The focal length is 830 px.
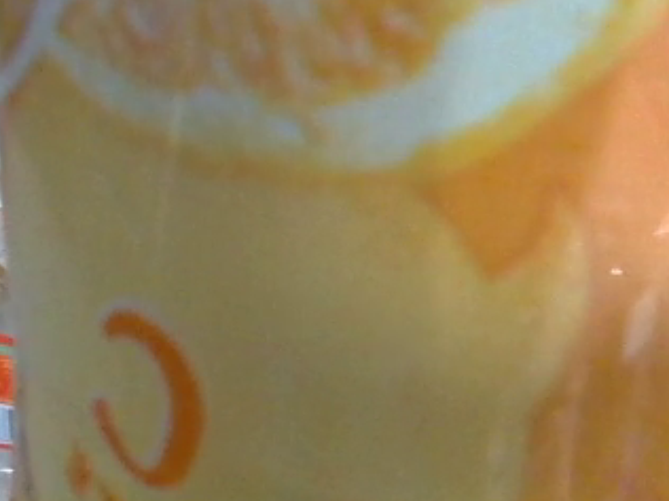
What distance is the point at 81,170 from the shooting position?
0.053m

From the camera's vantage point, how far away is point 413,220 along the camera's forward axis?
0.152 ft

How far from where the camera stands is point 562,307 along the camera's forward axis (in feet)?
0.155

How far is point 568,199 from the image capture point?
0.047 m

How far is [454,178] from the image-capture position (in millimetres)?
46

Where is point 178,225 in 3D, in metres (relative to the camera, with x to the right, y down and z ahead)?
(-0.009, -0.002, 0.050)

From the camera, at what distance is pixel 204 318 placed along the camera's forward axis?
50 mm

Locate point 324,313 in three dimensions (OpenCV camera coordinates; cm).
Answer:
(-0.1, 0.4, 4.7)

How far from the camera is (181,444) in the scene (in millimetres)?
52

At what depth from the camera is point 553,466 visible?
1.95 inches

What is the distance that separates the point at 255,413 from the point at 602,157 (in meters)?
0.025

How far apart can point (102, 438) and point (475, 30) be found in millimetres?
35

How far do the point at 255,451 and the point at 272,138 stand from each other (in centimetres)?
1.9

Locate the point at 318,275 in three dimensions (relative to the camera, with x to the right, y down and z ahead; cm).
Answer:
(-0.1, 0.1, 4.7)

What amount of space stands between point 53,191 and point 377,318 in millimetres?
24

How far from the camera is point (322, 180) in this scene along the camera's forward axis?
47 millimetres
